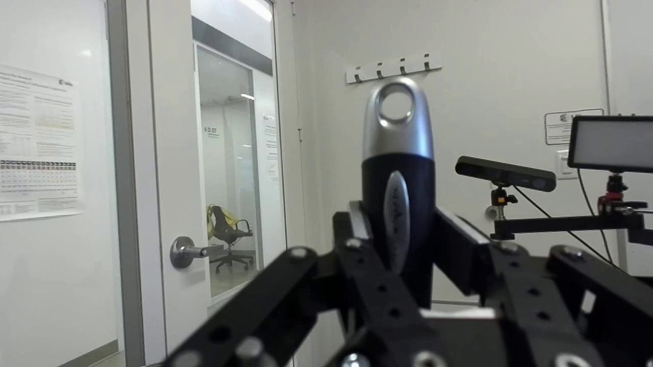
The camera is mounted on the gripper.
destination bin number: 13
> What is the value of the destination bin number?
The destination bin number is 13.
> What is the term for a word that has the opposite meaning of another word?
An antonym
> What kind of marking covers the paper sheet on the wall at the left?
Text
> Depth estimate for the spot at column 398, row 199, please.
Somewhere near 14.7 cm.
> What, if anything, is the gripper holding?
It is holding an object with a black and silver handle that has a hole at its end.
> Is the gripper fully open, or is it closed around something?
The gripper is closed around something.
